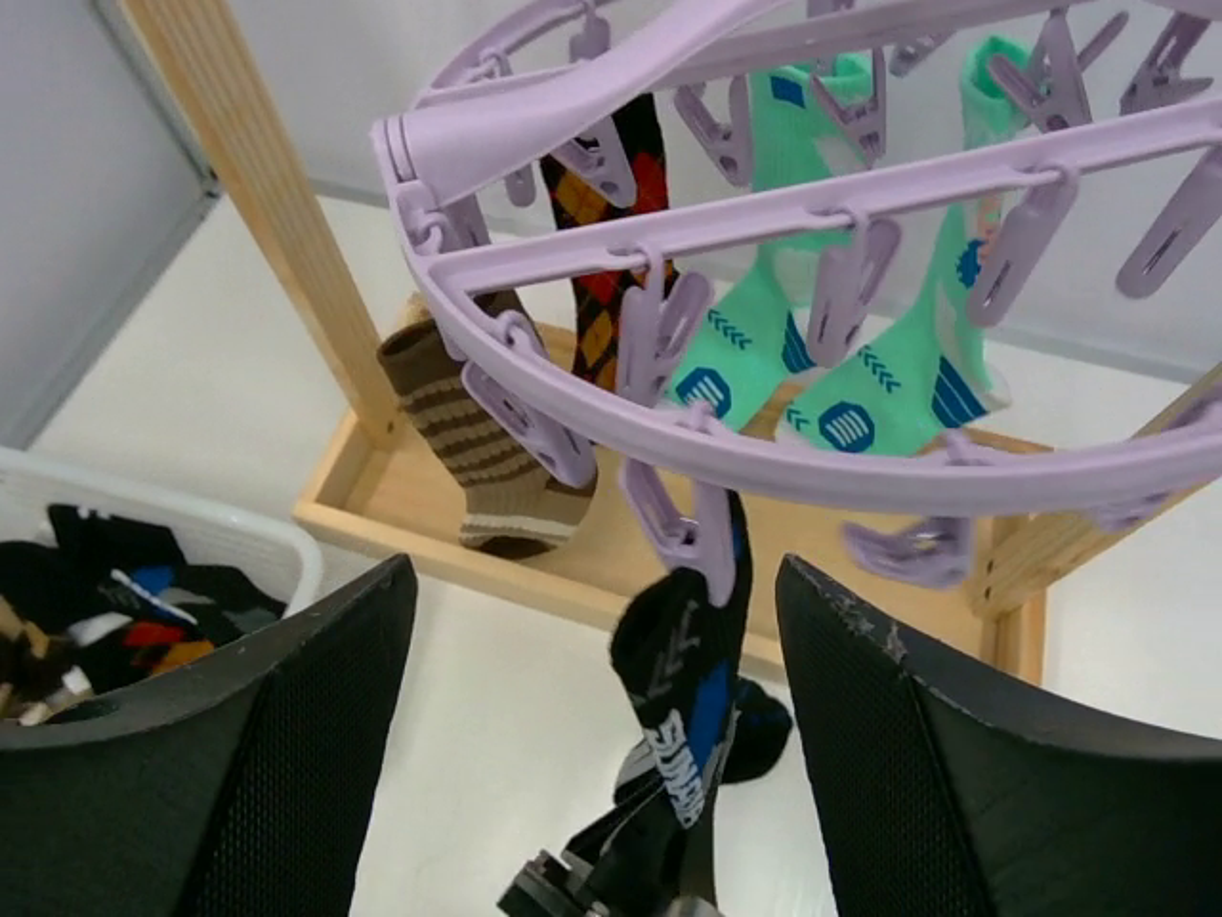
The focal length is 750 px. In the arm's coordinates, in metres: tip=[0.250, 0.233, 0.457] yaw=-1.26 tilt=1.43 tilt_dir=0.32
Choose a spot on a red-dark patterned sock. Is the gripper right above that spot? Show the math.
Red-dark patterned sock: at (579, 205)
Spot straight below the gripper: (629, 828)
Error right in the image ≈ -0.015 m
Error up in the image ≈ 0.238 m
Image right, in the arm's axes = (cos(yaw), sin(yaw)) = (cos(-1.26), sin(-1.26)) = (0.306, -0.952)
Image up, in the arm's axes = (-sin(yaw), cos(yaw)) = (0.952, 0.306)
Move = error right × image right + error up × image up = -0.015 × (0.306, -0.952) + 0.238 × (0.952, 0.306) = (0.222, 0.087) m
Target = tip + move = (0.250, 0.233) + (0.222, 0.087) = (0.472, 0.320) m
Distance to move = √(0.222² + 0.087²) = 0.238 m
Lined up (within 0.02 m)? 0.238 ≥ 0.02, so no
